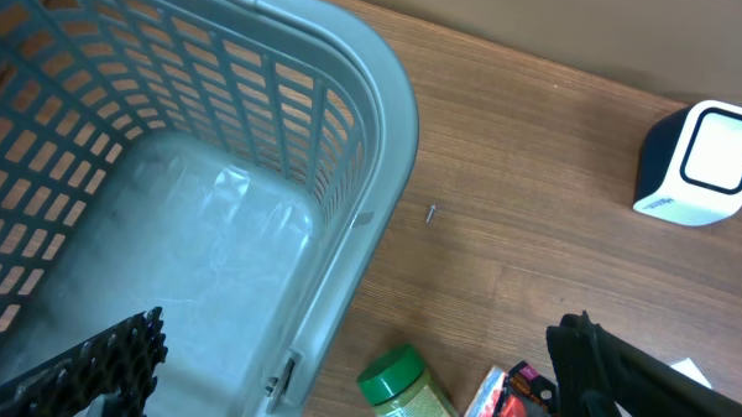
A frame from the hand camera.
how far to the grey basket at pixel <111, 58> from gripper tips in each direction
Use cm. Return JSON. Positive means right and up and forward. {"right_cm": -19.6, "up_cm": 3.0, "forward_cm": 26.5}
